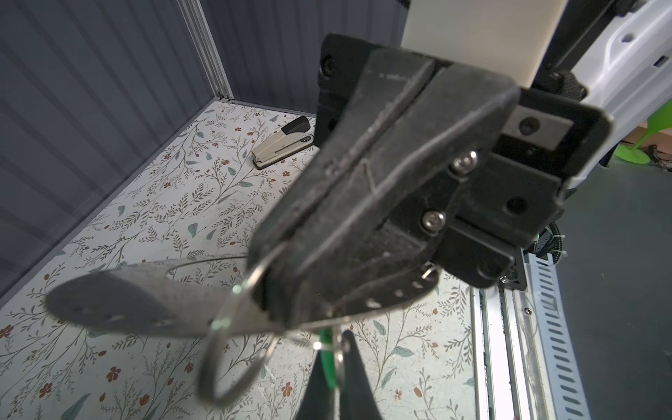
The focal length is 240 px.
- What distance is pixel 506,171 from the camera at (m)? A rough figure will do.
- 0.08 m
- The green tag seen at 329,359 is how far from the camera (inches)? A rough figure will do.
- 3 in
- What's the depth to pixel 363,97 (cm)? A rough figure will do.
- 6 cm
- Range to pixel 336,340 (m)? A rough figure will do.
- 0.08 m
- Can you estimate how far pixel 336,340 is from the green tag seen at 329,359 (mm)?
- 6 mm
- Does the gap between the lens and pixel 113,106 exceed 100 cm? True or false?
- false
